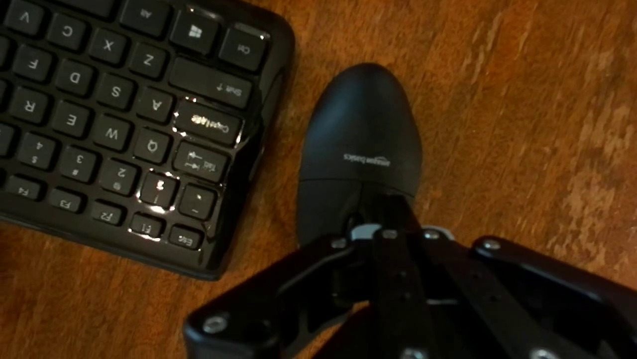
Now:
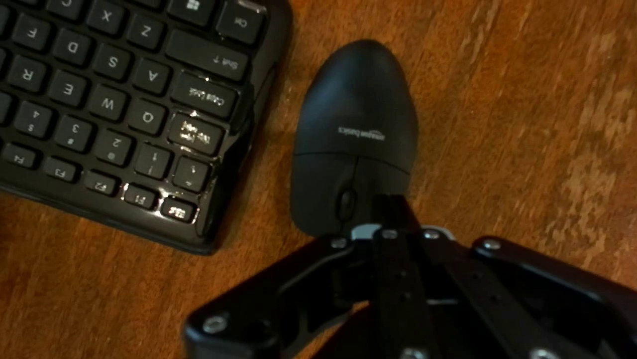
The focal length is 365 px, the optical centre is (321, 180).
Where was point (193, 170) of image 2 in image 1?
[199, 198]
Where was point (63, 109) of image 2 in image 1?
[66, 140]
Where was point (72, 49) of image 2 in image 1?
[74, 79]
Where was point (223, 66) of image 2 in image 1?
[227, 93]
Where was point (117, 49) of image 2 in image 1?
[119, 78]
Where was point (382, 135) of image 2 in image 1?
[388, 161]
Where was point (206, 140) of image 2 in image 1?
[211, 168]
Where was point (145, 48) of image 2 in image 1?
[147, 76]
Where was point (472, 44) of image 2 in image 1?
[473, 64]
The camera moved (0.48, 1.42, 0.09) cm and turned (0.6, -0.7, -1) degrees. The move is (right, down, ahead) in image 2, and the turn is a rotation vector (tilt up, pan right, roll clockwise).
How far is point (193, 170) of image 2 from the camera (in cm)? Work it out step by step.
Same point in image 1: (199, 198)
Lens distortion: small
With the camera's turn undone = (199, 198) rotated by (-0.6, 0.7, 1) degrees = (204, 200)
Parallax in y = 200 - 170 = 30 px
Pixels from centre = 200 - 180 = 20 px
Depth = (focal length * move down - pixels from centre * move ahead) / parallax = (365 * 1.42 - 20 * 0.09) / 30 = (518.3 - 1.8) / 30 = 516.5 / 30 = 17.2 cm
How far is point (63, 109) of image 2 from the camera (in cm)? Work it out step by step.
Same point in image 1: (66, 140)
Lens distortion: small
With the camera's turn undone = (66, 140) rotated by (-0.6, 0.7, 1) degrees = (74, 140)
Parallax in y = 140 - 109 = 31 px
Pixels from centre = 140 - 180 = -40 px
Depth = (focal length * move down - pixels from centre * move ahead) / parallax = (365 * 1.42 - (-40) * 0.09) / 31 = (518.3 - (-3.6)) / 31 = 521.9 / 31 = 16.8 cm
